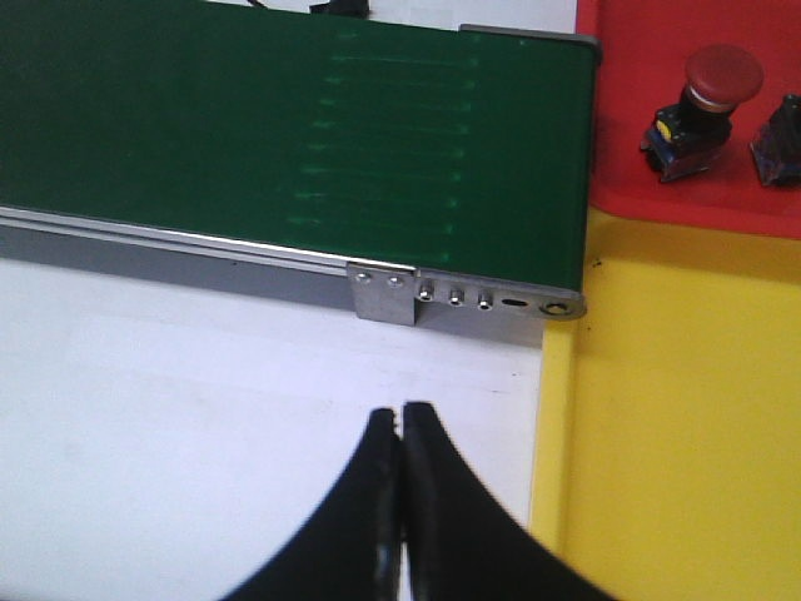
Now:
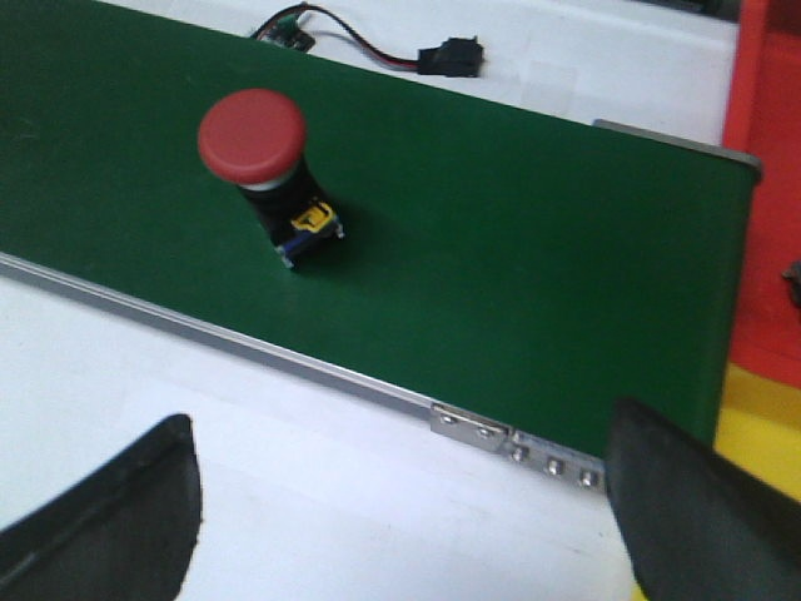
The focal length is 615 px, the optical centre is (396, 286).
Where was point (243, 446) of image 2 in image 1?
[188, 358]
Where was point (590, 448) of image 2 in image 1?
[481, 272]
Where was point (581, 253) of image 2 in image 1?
[456, 127]
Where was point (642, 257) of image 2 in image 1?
[507, 123]
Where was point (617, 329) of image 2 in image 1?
[493, 180]
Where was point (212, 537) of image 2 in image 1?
[166, 440]
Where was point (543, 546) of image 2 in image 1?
[467, 394]
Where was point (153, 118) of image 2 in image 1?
[66, 69]
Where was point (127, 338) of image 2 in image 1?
[66, 283]
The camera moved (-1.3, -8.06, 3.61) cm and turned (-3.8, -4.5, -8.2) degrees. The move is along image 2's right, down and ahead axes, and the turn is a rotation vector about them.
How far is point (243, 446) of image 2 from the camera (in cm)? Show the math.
In image 1: (188, 358)
Lens distortion: small
Corrected for the turn = (188, 358) rotated by (3.8, 4.5, 8.2) degrees = (236, 290)
Shift in y = 290 - 446 = -156 px
Pixels from centre = 290 - 286 = 4 px
Depth = (focal length * move down - pixels from centre * move ahead) / shift = (615 * (-8.06) - 4 * 3.61) / (-156) = (-4956.9 - 14.44) / (-156) = -4971.34 / (-156) = 31.9 cm
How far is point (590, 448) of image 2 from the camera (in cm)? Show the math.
In image 1: (481, 272)
Lens distortion: small
Corrected for the turn = (481, 272) rotated by (3.8, 4.5, 8.2) degrees = (535, 247)
Shift in y = 247 - 448 = -201 px
Pixels from centre = 247 - 286 = -39 px
Depth = (focal length * move down - pixels from centre * move ahead) / shift = (615 * (-8.06) - (-39) * 3.61) / (-201) = (-4956.9 - (-140.79)) / (-201) = -4816.11 / (-201) = 24.0 cm
